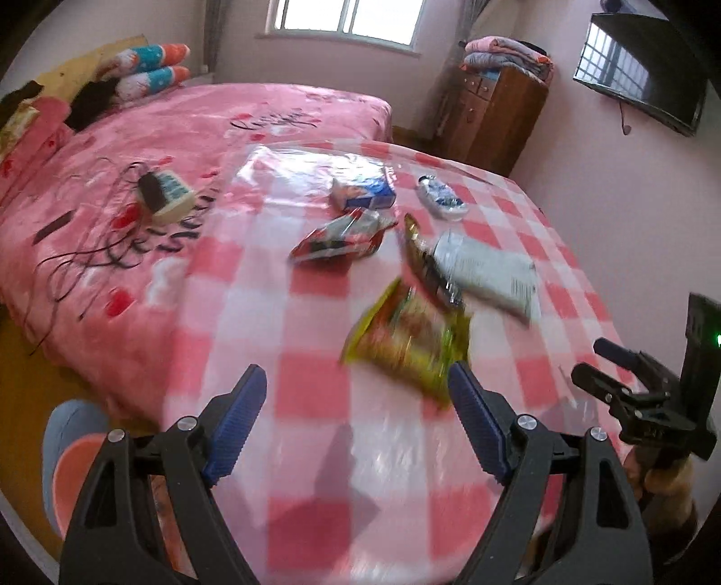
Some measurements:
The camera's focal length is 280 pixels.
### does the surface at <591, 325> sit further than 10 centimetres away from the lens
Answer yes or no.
yes

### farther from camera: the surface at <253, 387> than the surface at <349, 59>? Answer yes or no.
no

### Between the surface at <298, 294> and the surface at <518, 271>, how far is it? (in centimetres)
I get 25.2 centimetres.

